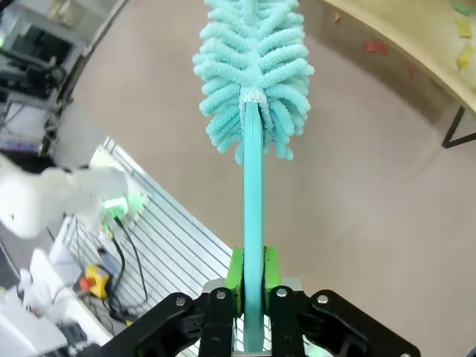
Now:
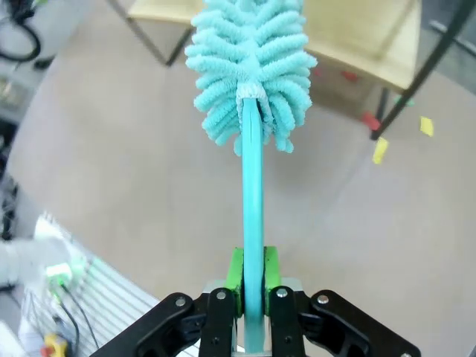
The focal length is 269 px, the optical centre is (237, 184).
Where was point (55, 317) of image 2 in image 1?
[99, 249]
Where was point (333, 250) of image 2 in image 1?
[392, 233]
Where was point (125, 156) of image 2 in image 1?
hidden
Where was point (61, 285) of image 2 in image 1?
[115, 217]
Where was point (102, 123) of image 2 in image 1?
[193, 69]
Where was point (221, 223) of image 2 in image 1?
[303, 189]
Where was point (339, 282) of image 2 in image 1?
[390, 262]
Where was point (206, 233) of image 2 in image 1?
[288, 195]
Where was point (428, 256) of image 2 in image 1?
[462, 259]
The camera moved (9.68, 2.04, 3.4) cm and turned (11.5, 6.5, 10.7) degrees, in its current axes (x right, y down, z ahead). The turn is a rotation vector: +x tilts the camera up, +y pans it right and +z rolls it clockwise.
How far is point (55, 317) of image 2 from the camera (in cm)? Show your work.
Same point in image 1: (99, 249)
Lens distortion: too large to triangulate
Estimated depth ≈ 60.6 cm
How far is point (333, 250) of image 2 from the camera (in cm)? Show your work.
Same point in image 1: (392, 233)
Lens distortion: too large to triangulate
Estimated depth ≈ 38.2 cm
